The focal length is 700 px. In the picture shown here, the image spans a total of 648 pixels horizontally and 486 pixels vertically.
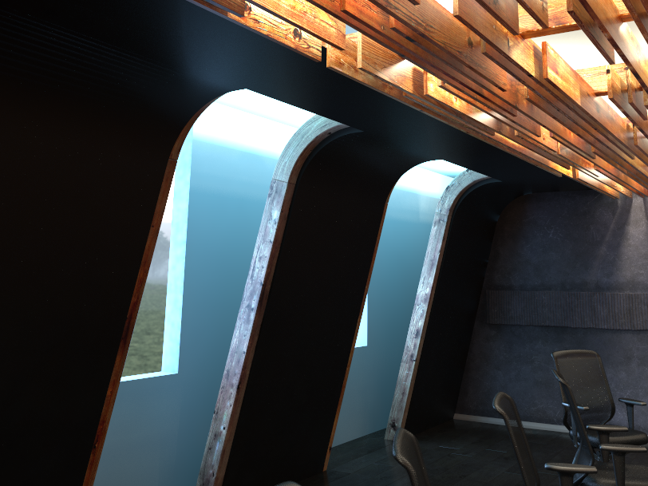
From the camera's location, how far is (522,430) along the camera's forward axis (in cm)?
438

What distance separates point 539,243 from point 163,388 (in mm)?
5537

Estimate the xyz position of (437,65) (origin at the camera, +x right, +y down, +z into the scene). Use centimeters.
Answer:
(57, -87, 338)

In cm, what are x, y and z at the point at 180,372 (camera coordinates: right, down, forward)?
(-125, 111, 650)

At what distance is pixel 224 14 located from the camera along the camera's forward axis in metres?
2.77

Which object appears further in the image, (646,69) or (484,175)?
(484,175)

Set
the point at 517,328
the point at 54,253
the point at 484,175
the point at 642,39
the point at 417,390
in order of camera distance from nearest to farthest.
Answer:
the point at 54,253
the point at 642,39
the point at 484,175
the point at 417,390
the point at 517,328

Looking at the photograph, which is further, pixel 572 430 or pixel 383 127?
pixel 572 430

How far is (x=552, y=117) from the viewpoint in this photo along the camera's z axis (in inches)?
175

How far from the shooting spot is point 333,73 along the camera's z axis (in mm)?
3972

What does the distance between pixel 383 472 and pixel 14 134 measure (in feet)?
17.0

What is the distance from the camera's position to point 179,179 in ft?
21.7

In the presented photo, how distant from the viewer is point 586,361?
691 cm

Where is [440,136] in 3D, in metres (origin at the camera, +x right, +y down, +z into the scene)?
(0.97, -0.87, 5.74)

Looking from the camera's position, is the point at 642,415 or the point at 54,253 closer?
the point at 54,253

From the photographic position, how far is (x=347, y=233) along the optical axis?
6.75m

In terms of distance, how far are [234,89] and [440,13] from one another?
170 cm

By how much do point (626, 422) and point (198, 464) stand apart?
17.5ft

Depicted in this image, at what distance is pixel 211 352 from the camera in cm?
683

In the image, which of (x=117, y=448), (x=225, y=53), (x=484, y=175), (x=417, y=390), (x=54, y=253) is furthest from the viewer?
(x=417, y=390)

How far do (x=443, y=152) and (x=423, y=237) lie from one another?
4.36 metres

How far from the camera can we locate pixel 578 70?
4.54m

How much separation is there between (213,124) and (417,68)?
328 centimetres
